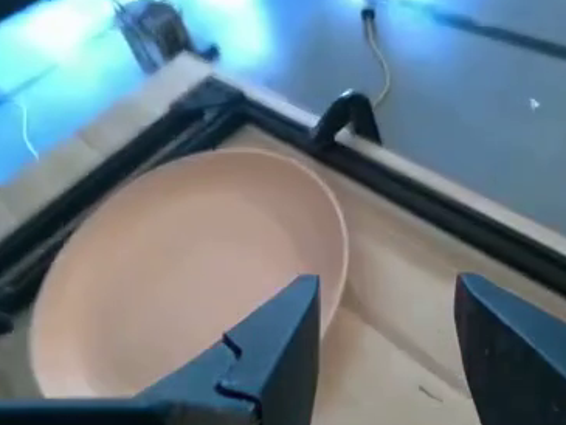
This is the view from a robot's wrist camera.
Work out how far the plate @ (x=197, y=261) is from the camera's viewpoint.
43.7 cm

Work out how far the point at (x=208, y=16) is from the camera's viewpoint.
237.6 cm

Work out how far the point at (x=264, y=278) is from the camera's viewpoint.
40.5 cm

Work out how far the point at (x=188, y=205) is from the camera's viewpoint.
48.2 cm

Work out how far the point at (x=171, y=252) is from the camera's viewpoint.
45.2 cm

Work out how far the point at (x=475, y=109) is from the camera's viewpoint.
163.6 cm

